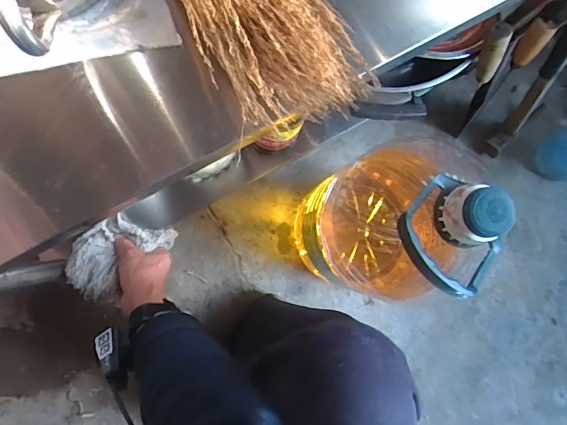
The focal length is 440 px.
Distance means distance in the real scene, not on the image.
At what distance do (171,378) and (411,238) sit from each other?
0.784ft

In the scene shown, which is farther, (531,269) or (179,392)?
(531,269)

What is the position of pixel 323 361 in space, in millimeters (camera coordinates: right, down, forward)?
(30, 112, 330)

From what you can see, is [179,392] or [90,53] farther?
[179,392]

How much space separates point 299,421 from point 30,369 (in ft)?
2.003

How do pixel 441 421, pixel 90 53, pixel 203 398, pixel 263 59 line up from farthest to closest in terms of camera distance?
pixel 441 421, pixel 203 398, pixel 90 53, pixel 263 59

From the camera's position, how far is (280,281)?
30.30 inches

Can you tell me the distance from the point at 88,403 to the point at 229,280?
0.309 metres

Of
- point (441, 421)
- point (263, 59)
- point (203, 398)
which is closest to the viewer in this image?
point (263, 59)

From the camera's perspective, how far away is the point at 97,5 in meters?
0.323

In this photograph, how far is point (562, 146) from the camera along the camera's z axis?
804mm

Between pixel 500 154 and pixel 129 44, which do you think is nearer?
pixel 129 44

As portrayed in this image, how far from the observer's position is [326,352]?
33.4 cm

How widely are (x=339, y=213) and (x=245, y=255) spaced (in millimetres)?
187

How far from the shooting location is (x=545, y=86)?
26.09 inches

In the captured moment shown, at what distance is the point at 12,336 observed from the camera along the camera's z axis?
731 millimetres

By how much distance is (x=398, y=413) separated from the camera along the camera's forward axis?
0.316 meters

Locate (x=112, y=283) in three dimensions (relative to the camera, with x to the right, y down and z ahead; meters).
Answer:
(-0.223, 0.093, 0.574)

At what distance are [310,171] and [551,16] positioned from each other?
0.414 meters

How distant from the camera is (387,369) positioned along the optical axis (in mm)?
327

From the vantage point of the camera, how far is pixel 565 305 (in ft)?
2.747

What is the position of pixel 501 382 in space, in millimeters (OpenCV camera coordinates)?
(400, 313, 806)

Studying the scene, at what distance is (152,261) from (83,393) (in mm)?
326
